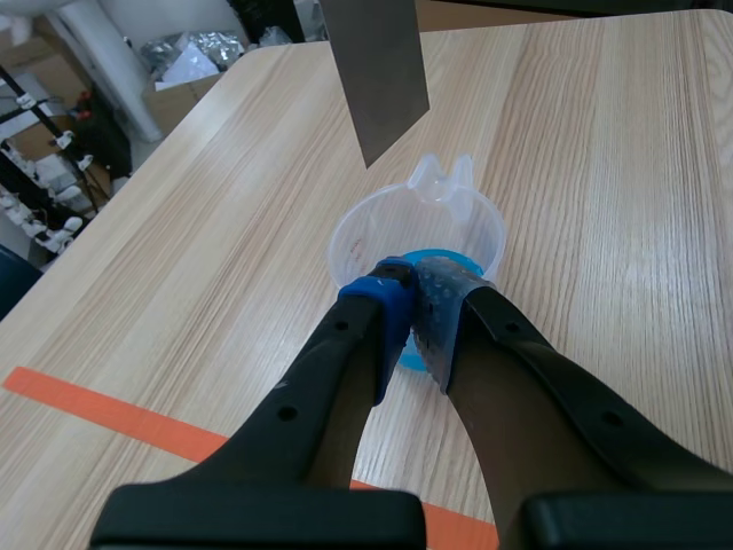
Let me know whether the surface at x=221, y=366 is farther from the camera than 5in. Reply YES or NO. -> YES
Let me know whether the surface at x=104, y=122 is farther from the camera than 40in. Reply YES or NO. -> YES
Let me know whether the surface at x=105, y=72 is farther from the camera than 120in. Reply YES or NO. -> NO
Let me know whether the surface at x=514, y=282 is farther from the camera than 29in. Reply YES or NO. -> NO
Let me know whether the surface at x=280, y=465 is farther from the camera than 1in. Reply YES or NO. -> YES
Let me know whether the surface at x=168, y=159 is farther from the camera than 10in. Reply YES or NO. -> YES
